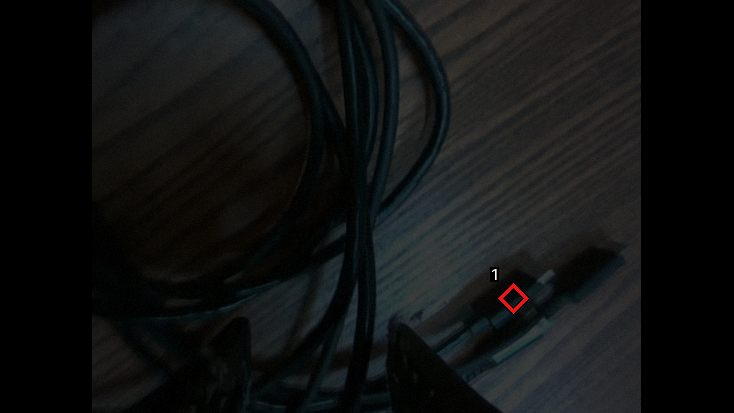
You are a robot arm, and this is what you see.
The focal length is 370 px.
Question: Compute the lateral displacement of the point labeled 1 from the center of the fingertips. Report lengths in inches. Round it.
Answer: 3 inches right.

